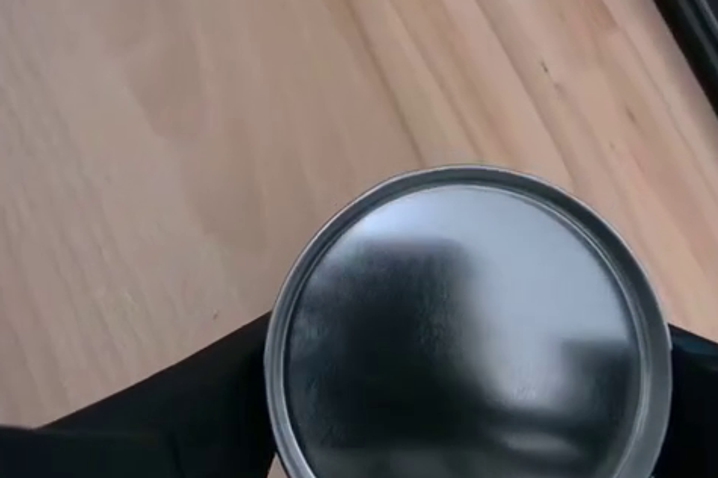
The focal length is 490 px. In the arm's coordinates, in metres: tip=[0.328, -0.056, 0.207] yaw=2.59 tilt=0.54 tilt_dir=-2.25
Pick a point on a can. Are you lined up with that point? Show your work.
Can: at (469, 341)
Spot straight below the gripper: (456, 322)
Gap right in the picture ≈ -0.002 m
Gap up in the picture ≈ -0.002 m
Picture right, in the arm's axes = (cos(yaw), sin(yaw)) = (cos(2.59), sin(2.59)) = (-0.852, 0.524)
Picture up, in the arm's axes = (-sin(yaw), cos(yaw)) = (-0.524, -0.852)
Move = gap right × picture right + gap up × picture up = -0.002 × (-0.852, 0.524) + (-0.002) × (-0.524, -0.852) = (0.003, 0.001) m
Goal = tip + move = (0.328, -0.056) + (0.003, 0.001) = (0.331, -0.055) m
Length of the move = √(0.003² + 0.001²) = 0.003 m
Lined up (within 0.02 m)? 0.003 < 0.02, so yes
